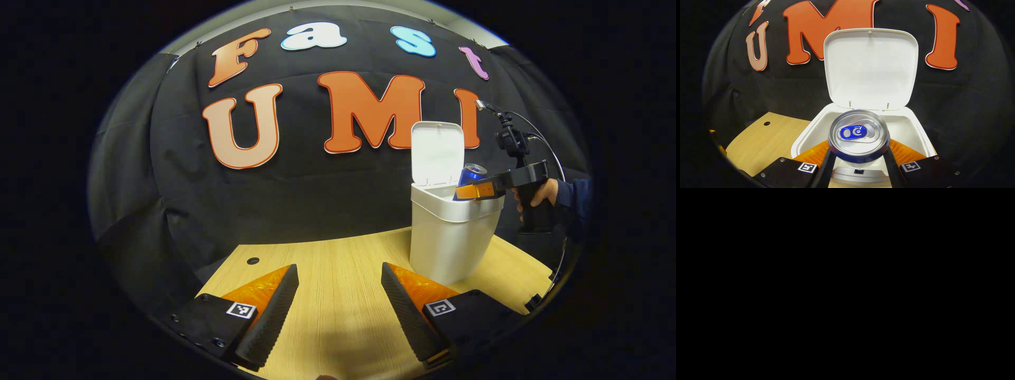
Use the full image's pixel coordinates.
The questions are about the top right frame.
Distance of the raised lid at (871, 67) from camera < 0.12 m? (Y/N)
N
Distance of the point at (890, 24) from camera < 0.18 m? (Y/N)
N
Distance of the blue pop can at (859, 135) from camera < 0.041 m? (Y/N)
N
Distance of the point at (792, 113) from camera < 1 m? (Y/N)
Y
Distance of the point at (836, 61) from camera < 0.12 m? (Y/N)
N
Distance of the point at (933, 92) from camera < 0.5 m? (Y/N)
Y
